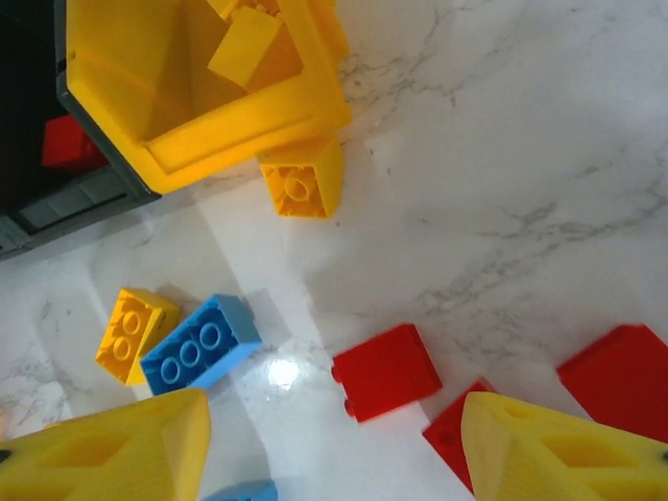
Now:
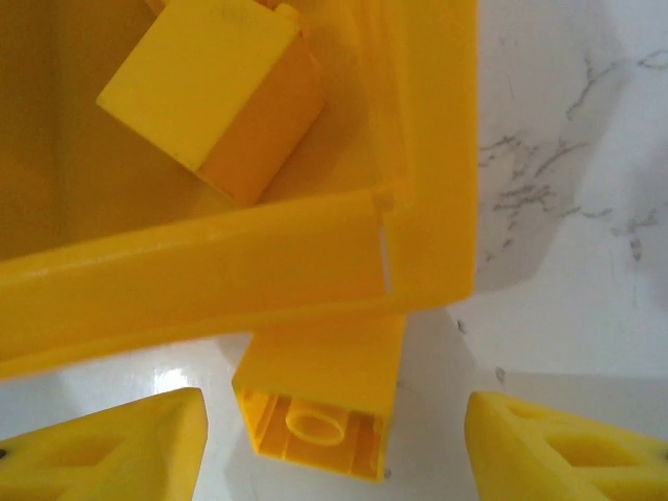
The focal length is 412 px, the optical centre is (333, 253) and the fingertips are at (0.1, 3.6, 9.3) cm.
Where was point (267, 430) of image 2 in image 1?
[281, 201]
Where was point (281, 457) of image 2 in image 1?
[288, 215]
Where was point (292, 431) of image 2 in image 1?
[290, 196]
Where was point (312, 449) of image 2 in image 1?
[300, 207]
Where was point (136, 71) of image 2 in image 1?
[222, 50]
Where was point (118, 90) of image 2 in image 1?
[215, 59]
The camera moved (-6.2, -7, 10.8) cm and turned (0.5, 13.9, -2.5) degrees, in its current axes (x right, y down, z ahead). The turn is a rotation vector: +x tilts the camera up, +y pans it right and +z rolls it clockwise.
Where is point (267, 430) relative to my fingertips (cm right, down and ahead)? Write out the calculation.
Same point in image 1: (281, 201)
Lens distortion: small
With the camera's turn undone = (281, 201) rotated by (-0.5, -13.9, 2.5) degrees = (177, 197)
Shift in y = 197 - 430 = -233 px
Pixels from centre = 197 - 253 = -56 px
Depth = (focal length * move down - pixels from centre * move ahead) / shift = (412 * (-7) - (-56) * 10.8) / (-233) = (-2884 - (-604.8)) / (-233) = -2279.2 / (-233) = 9.8 cm
Right of the camera = (x - centre x) * depth / focal length = (267 - 333) * 9.8 / 412 = -1.6 cm
Down from the camera = (y - centre y) * depth / focal length = (430 - 253) * 9.8 / 412 = 4.2 cm
From the fingertips = (right, down, depth) - fingertips = (-1.6, 4.2, 9.8) - (0.1, 3.6, 9.3) = (-1.7, 0.6, 0.5) cm
Between the fingers? yes
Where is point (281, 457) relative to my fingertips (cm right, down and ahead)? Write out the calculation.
Same point in image 1: (288, 215)
Lens distortion: small
With the camera's turn undone = (288, 215) rotated by (-0.5, -13.9, 2.5) degrees = (184, 212)
Shift in y = 212 - 457 = -245 px
Pixels from centre = 212 - 253 = -41 px
Depth = (focal length * move down - pixels from centre * move ahead) / shift = (412 * (-7) - (-41) * 10.8) / (-245) = (-2884 - (-442.8)) / (-245) = -2441.2 / (-245) = 10.0 cm
Right of the camera = (x - centre x) * depth / focal length = (281 - 333) * 10.0 / 412 = -1.3 cm
Down from the camera = (y - centre y) * depth / focal length = (457 - 253) * 10.0 / 412 = 5.0 cm
From the fingertips = (right, down, depth) - fingertips = (-1.3, 5.0, 10.0) - (0.1, 3.6, 9.3) = (-1.4, 1.4, 0.7) cm
Between the fingers? maybe
